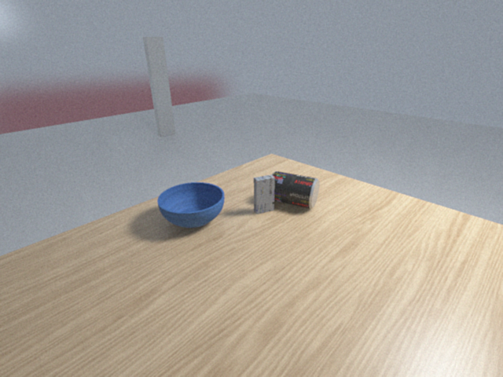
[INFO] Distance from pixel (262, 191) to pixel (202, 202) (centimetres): 15
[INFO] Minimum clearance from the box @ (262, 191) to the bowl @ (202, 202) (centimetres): 7
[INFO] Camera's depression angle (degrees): 27
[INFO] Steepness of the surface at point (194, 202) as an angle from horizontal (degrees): 44
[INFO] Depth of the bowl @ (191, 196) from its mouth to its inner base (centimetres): 5
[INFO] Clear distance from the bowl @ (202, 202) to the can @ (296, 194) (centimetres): 11
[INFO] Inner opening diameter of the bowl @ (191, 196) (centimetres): 14
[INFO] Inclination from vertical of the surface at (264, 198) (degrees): 0
